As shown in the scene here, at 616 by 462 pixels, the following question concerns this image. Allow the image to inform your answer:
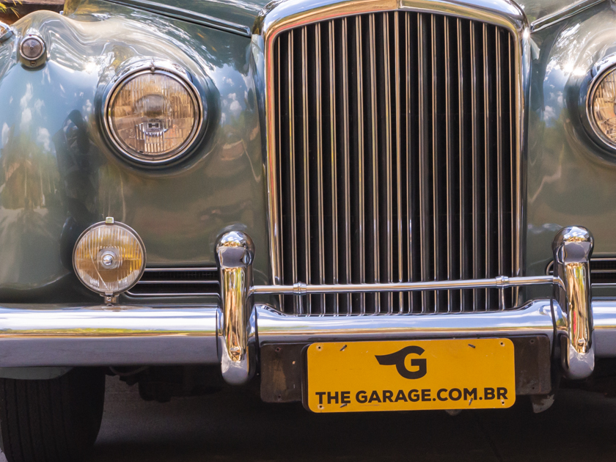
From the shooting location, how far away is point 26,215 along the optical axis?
3.32 metres

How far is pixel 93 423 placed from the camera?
3.85 m

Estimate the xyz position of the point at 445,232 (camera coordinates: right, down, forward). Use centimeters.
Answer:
(31, 0, 333)

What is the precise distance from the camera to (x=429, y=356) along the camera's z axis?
3.18m

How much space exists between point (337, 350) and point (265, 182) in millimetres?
411

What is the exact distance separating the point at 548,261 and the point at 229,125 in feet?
2.53

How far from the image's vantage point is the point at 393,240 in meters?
3.31

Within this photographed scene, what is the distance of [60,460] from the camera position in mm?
3777

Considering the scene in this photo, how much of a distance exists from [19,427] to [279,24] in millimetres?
1189

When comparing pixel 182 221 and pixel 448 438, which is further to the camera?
pixel 448 438

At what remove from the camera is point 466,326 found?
3160mm

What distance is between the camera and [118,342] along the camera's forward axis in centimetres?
318

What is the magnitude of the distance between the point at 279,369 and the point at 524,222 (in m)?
0.64

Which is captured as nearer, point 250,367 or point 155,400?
point 250,367

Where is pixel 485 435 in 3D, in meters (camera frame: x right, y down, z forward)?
(0.48, 0.56, 4.07)

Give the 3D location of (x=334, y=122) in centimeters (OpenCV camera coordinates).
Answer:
(6, -24, 329)

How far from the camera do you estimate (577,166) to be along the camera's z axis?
130 inches

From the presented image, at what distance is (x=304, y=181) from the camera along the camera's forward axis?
10.9 feet

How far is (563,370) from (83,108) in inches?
47.4

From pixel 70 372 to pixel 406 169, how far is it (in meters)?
0.95
